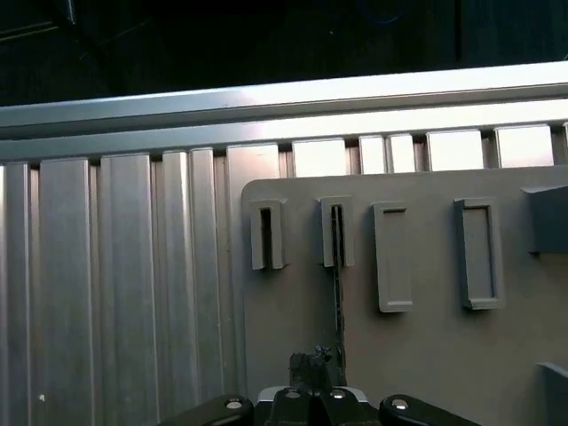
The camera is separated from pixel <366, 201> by 19.8 cm.
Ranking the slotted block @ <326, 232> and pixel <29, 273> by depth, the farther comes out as pixel <29, 273>.
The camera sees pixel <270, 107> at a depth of 20.8 cm.
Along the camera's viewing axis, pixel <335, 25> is 105.4 cm out.
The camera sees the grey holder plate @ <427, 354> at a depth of 19.2 cm.
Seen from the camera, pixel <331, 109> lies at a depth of 20.7 cm.
